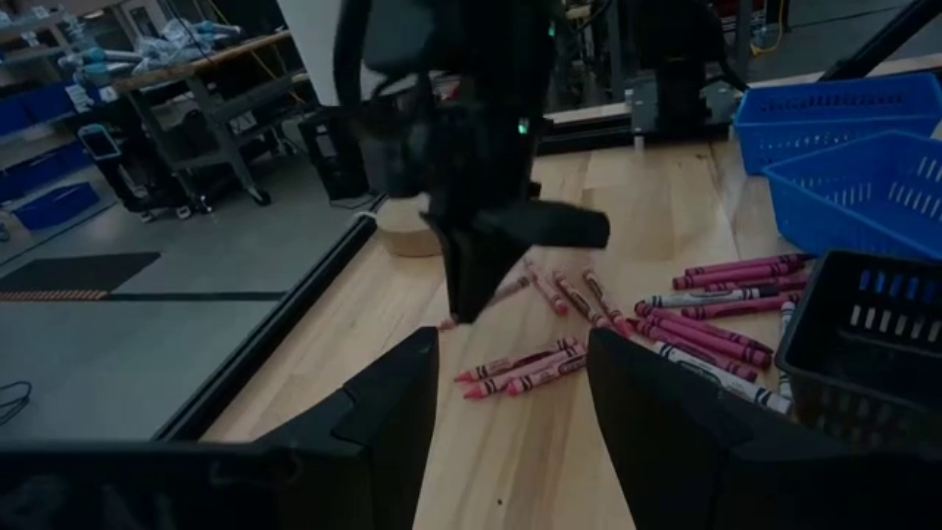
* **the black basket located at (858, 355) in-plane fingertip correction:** right 0.215 metres, down 0.087 metres
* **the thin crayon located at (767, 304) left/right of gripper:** right
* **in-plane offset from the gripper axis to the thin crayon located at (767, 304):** right 0.190 metres, down 0.077 metres
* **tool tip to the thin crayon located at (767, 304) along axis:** 0.200 metres
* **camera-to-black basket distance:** 0.277 metres
